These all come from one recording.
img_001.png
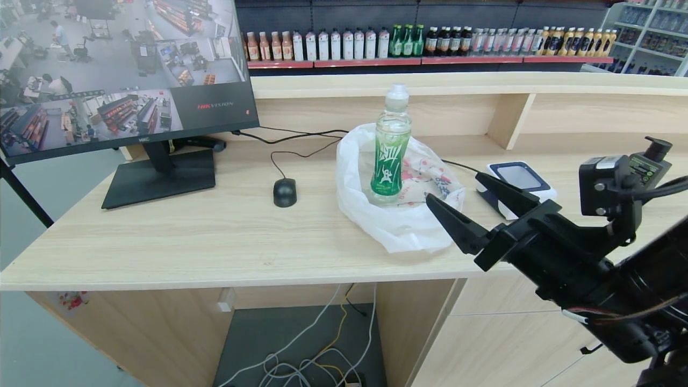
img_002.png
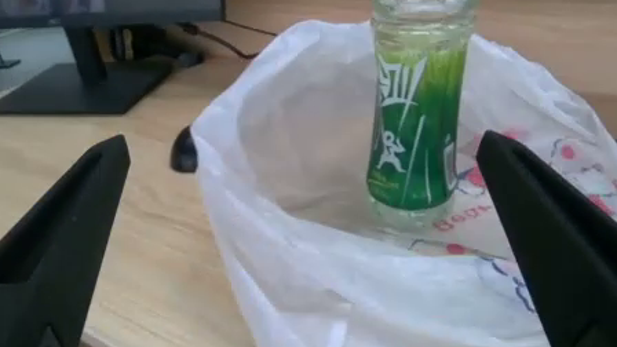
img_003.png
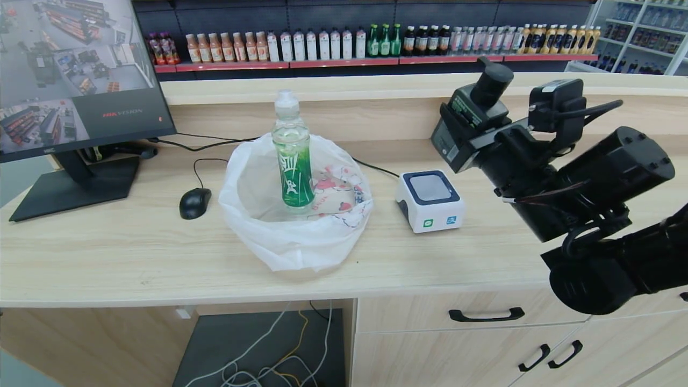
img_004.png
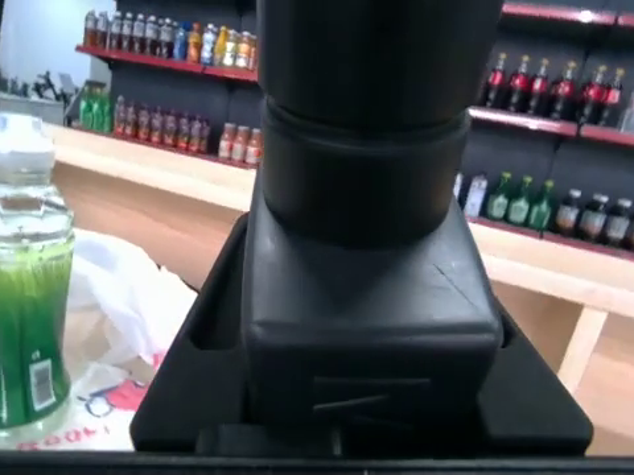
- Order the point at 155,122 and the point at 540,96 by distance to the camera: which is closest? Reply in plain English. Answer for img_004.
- The closer one is the point at 540,96.
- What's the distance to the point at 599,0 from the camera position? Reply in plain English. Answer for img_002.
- Roughly 0.485 m from the viewpoint.
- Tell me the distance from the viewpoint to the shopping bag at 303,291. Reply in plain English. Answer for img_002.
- 0.242 m or so.
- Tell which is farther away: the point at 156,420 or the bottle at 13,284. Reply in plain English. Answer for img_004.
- That's the bottle at 13,284.
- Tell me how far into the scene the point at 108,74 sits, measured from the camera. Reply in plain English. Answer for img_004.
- About 2.285 m from the camera.
